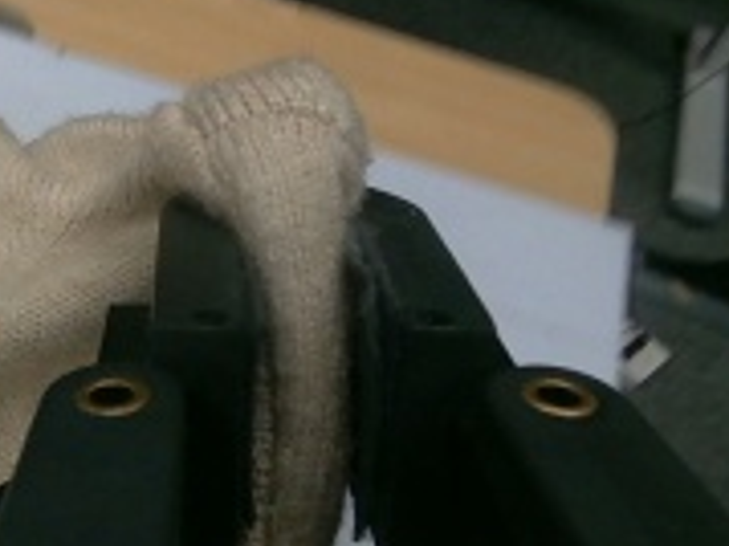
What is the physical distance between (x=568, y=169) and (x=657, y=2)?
1.563m

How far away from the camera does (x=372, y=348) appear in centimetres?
8.9

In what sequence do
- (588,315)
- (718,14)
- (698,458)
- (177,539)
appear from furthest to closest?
(718,14) → (698,458) → (588,315) → (177,539)

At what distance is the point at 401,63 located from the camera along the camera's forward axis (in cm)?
36.8

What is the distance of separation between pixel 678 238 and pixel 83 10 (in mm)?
1145

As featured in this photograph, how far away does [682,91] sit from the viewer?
1.563 metres

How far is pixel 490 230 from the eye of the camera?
290 millimetres

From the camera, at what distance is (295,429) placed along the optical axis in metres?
0.092

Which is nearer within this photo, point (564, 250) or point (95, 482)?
point (95, 482)

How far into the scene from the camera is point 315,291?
0.093 m

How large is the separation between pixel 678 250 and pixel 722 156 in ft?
0.701

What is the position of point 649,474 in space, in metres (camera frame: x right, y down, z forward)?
(0.020, 0.014, 0.067)

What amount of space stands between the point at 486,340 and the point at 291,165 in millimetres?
30

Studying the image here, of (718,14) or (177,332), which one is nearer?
(177,332)

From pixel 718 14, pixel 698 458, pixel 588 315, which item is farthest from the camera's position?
pixel 718 14

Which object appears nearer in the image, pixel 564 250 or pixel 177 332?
pixel 177 332

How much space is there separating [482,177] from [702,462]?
0.884 m

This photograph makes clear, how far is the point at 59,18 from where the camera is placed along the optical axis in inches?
13.39

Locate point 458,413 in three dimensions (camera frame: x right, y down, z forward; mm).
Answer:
(8, 12, 82)

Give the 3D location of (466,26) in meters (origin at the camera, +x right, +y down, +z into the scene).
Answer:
(0.173, -0.432, 1.580)

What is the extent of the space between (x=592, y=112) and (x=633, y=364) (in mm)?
838

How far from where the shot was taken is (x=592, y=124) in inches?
14.55

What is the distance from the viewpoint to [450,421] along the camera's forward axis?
82 mm
